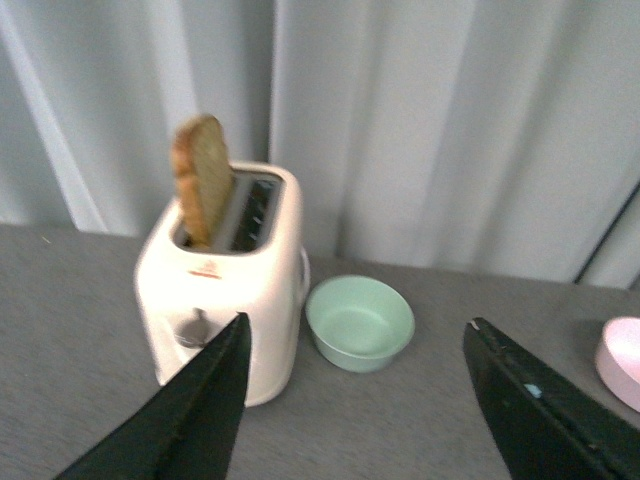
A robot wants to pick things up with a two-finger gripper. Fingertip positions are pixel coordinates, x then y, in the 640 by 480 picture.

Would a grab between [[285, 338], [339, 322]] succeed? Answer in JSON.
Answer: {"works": false, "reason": "blocked"}

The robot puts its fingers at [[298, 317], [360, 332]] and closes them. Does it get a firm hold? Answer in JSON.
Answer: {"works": false, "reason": "blocked"}

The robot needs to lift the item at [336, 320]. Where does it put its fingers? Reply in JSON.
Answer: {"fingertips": [[356, 327], [387, 380]]}

